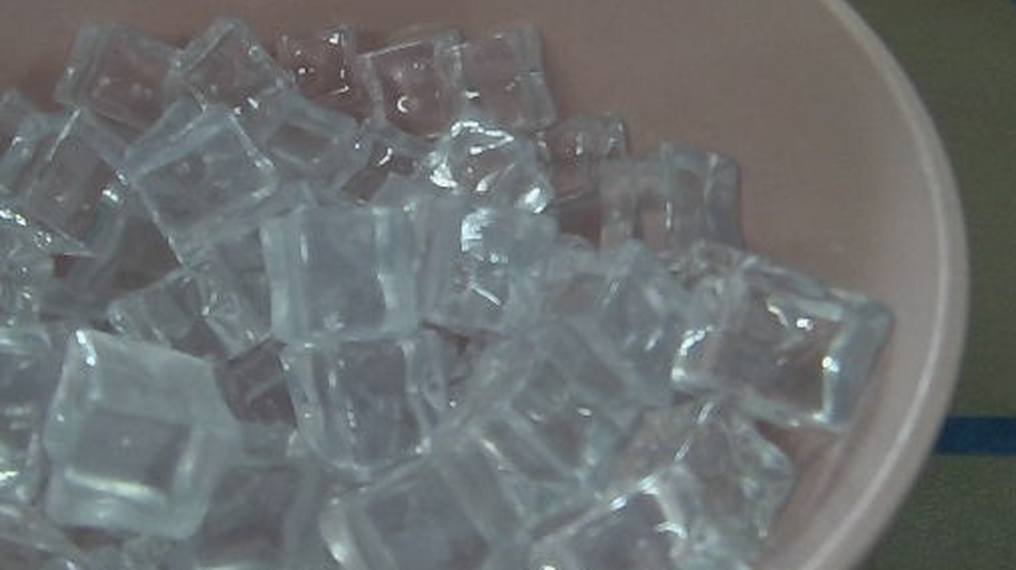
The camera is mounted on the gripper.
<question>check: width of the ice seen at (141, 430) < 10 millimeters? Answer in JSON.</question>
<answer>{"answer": false}</answer>
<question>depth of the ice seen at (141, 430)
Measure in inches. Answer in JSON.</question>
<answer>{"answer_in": 5.1}</answer>
